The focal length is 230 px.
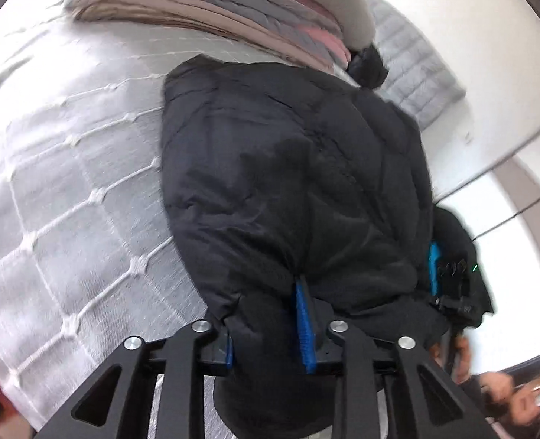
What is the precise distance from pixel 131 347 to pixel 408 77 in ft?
6.41

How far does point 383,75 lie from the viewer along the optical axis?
3.398 feet

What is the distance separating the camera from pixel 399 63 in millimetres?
1219

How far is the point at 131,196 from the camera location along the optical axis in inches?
6.29

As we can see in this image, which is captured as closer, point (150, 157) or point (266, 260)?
point (266, 260)

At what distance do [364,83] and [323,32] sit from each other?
659 mm

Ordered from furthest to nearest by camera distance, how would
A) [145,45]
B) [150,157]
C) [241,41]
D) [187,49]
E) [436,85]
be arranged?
[436,85]
[241,41]
[187,49]
[145,45]
[150,157]

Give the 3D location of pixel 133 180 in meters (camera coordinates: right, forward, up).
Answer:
(-0.114, 0.167, 0.034)

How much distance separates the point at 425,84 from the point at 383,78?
1.808ft

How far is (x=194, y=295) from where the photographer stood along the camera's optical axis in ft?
0.51

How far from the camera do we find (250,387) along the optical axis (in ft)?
0.29

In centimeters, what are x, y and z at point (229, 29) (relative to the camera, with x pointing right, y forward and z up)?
(-10.0, 43.2, 48.9)

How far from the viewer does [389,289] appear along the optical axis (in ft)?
0.44

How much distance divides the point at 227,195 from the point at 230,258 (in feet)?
0.11

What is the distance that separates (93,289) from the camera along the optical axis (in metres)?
0.11

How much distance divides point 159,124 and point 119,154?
63 millimetres

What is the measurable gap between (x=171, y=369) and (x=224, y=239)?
0.06 metres

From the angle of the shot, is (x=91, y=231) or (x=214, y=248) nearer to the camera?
(x=214, y=248)

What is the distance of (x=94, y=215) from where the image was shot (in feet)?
0.44

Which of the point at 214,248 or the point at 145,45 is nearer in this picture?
the point at 214,248

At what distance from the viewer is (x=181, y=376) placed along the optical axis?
53mm

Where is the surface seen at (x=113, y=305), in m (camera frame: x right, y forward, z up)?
(-0.102, 0.116, -0.055)

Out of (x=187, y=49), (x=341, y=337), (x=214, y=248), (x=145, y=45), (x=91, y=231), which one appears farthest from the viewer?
(x=187, y=49)
